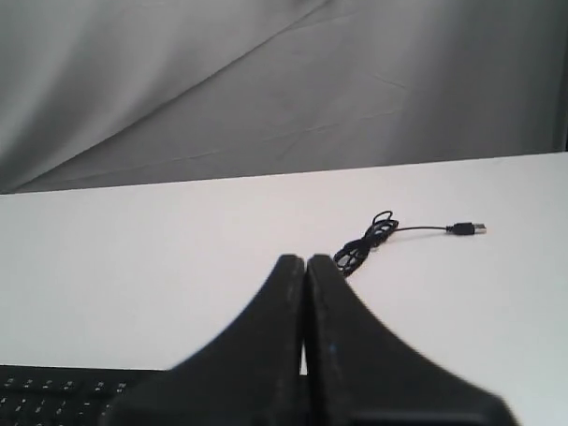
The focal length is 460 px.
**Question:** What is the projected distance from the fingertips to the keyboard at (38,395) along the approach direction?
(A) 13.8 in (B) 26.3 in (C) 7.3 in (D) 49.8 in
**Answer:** (C) 7.3 in

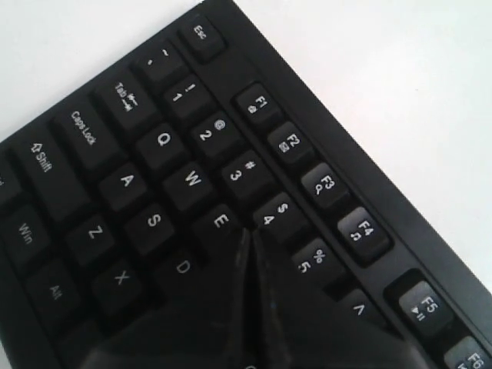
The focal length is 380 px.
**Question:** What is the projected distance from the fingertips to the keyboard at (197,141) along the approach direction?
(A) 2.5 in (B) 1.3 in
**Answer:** (B) 1.3 in

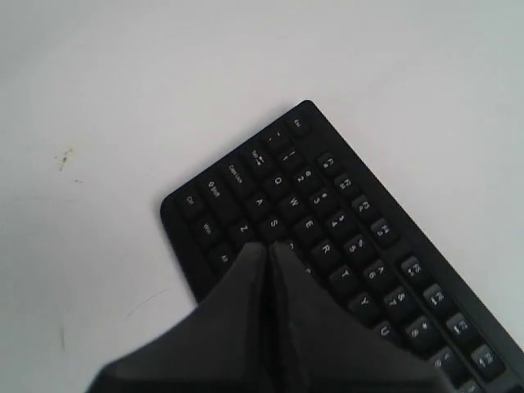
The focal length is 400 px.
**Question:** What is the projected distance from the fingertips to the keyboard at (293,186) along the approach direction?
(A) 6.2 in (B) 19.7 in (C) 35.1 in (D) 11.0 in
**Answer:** (A) 6.2 in

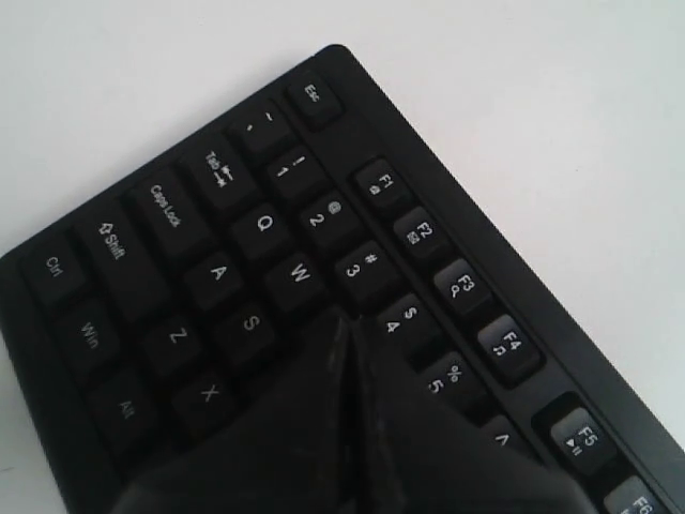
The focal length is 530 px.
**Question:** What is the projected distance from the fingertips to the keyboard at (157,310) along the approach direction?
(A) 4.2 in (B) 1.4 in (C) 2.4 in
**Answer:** (B) 1.4 in

